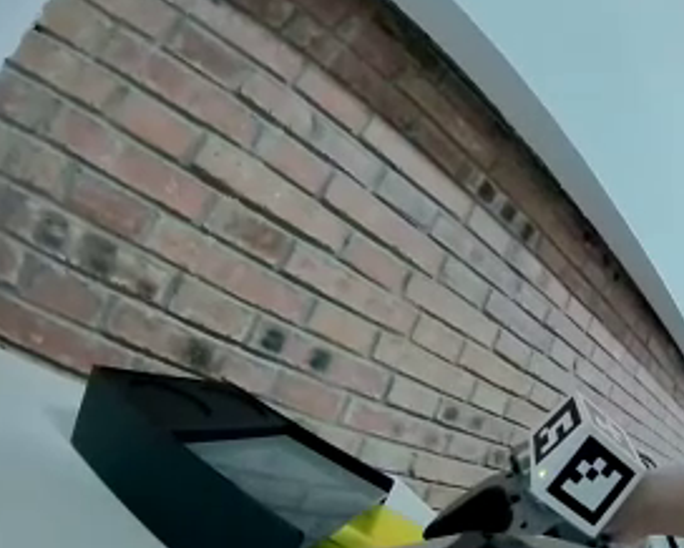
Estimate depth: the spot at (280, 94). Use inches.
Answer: Roughly 22.8 in
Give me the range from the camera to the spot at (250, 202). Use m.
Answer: Roughly 0.573 m
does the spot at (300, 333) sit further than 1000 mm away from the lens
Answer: No
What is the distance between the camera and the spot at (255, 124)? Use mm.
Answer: Roughly 569 mm
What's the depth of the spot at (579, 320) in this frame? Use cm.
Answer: Roughly 83.5 cm
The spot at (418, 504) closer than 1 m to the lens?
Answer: Yes
